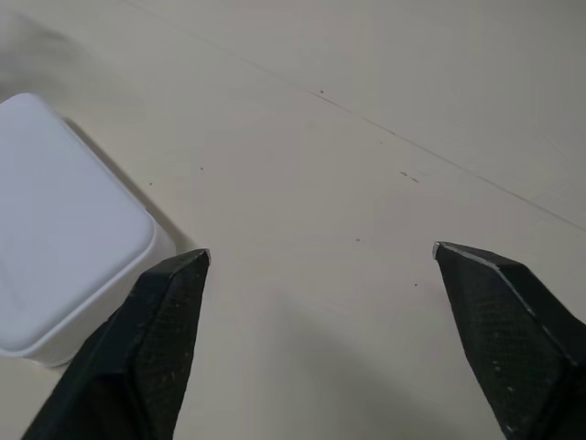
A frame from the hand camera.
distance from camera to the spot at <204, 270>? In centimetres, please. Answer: Around 9.7 cm.
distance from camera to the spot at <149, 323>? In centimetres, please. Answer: Around 6.2 cm.
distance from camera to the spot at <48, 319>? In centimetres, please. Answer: Around 15.2 cm.
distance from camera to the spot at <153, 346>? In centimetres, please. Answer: Around 6.2 cm.
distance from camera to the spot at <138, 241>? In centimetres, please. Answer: Around 16.7 cm.
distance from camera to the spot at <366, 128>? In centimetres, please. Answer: Around 23.2 cm.
